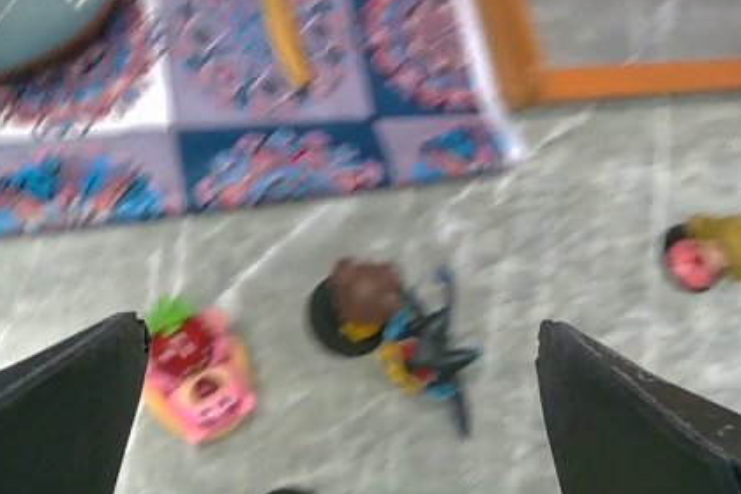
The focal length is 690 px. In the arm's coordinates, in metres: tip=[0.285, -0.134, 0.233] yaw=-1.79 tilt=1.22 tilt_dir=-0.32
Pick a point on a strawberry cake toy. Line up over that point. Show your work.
Strawberry cake toy: pixel (196, 383)
Where the gripper would land: (247, 412)
Offset right in the picture ≈ -0.025 m
Offset up in the picture ≈ 0.012 m
Picture right, in the arm's axes = (cos(yaw), sin(yaw)) = (cos(-1.79), sin(-1.79)) = (-0.217, -0.976)
Picture up, in the arm's axes = (-sin(yaw), cos(yaw)) = (0.976, -0.217)
Move = offset right · picture right + offset up · picture up = -0.025 · (-0.217, -0.976) + 0.012 · (0.976, -0.217) = (0.017, 0.022) m
New position = tip + move = (0.285, -0.134) + (0.017, 0.022) = (0.302, -0.112) m
Length of the move = √(0.017² + 0.022²) = 0.028 m
Lined up before moving (within 0.02 m)? 0.028 ≥ 0.02, so no
